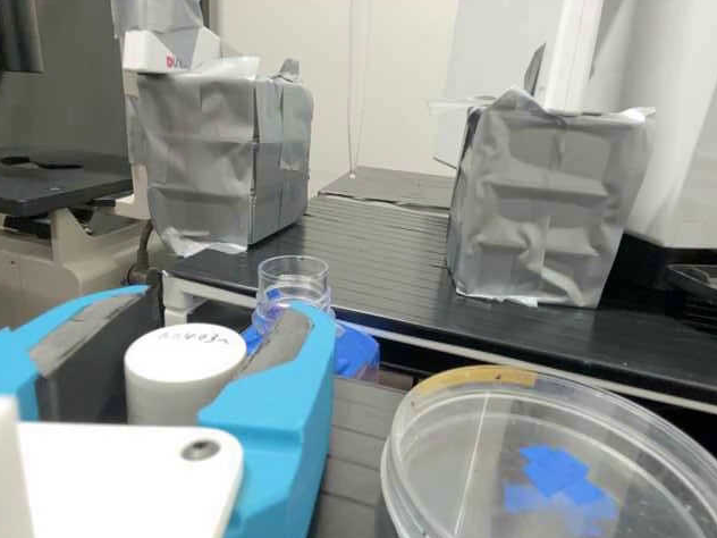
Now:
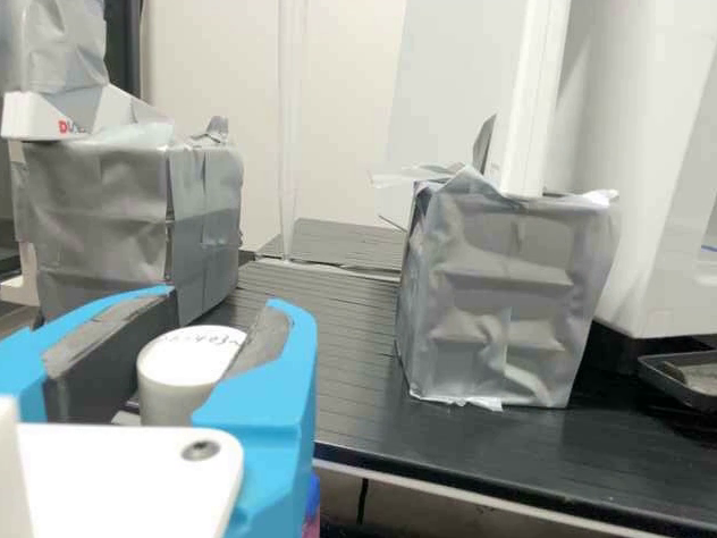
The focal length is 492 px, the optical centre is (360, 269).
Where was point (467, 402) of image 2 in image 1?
[506, 299]
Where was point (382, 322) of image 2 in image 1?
[434, 244]
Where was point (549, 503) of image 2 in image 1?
[571, 366]
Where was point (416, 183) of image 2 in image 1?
[469, 109]
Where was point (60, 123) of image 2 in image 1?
[168, 58]
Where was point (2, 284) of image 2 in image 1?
[117, 201]
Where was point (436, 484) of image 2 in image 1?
[475, 350]
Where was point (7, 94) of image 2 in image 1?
[127, 33]
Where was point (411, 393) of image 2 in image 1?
[457, 291]
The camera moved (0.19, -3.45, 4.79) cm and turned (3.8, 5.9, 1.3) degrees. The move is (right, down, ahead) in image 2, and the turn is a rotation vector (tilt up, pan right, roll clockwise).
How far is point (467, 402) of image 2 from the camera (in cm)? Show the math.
In image 1: (506, 299)
Lens distortion: small
With the camera's turn undone = (506, 299) rotated by (-3.8, -5.9, -1.3) degrees = (454, 328)
Disparity in y = 328 - 402 = -74 px
Pixels from centre = 328 - 269 = 59 px
Depth = (focal length * move down - pixels from centre * move ahead) / disparity = (492 * (-3.45) - 59 * 4.79) / (-74) = (-1697.4 - 282.61) / (-74) = -1980.01 / (-74) = 26.8 cm
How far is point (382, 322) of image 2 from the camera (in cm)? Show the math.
In image 1: (434, 244)
Lens distortion: small
With the camera's turn undone = (434, 244) rotated by (-3.8, -5.9, -1.3) degrees = (383, 276)
Disparity in y = 276 - 322 = -46 px
Pixels from centre = 276 - 269 = 7 px
Depth = (focal length * move down - pixels from centre * move ahead) / disparity = (492 * (-3.45) - 7 * 4.79) / (-46) = (-1697.4 - 33.53) / (-46) = -1730.93 / (-46) = 37.6 cm
